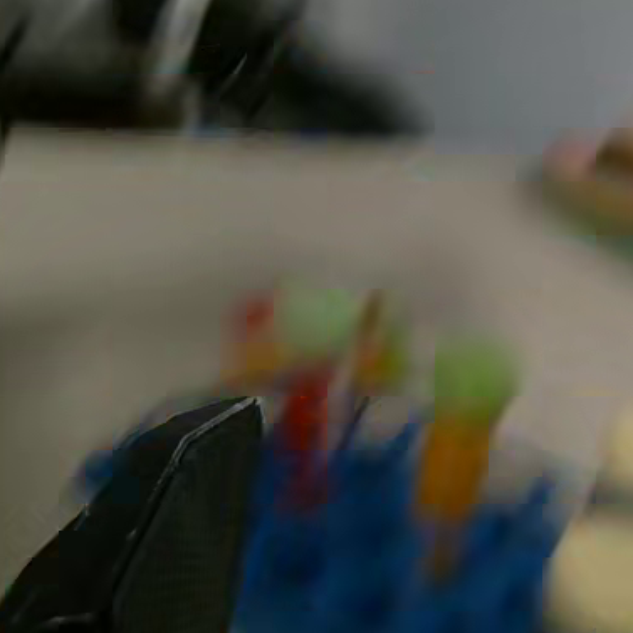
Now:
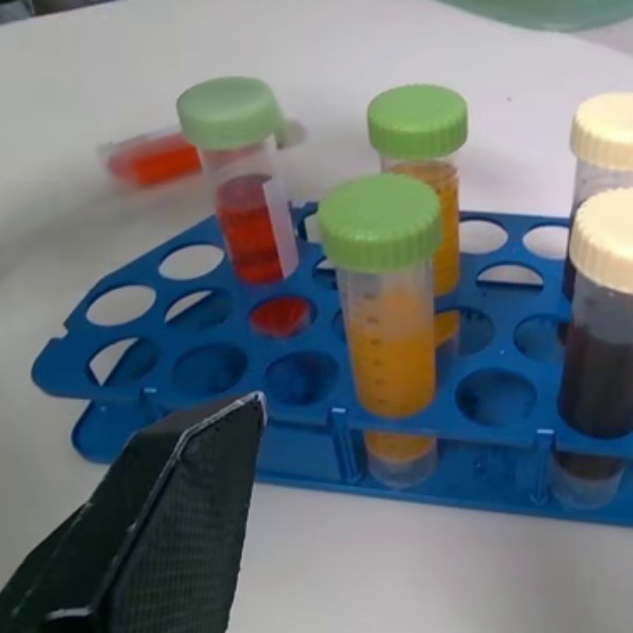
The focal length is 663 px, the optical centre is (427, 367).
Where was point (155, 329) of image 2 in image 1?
hidden
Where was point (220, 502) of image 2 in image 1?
on the gripper
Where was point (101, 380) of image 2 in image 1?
hidden
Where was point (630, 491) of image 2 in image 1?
out of view
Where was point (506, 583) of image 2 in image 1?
out of view
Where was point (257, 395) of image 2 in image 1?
on the gripper
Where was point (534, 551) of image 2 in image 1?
out of view
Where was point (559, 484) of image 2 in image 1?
out of view
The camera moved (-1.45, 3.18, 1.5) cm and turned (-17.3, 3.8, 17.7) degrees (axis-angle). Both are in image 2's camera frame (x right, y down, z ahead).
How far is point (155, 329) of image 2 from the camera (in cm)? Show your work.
In image 1: hidden, so can't triangulate
Depth by eye ~ 25.9 cm
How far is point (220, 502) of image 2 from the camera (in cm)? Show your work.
In image 1: it moves with the camera, so can't triangulate
Depth by eye ~ 8.1 cm
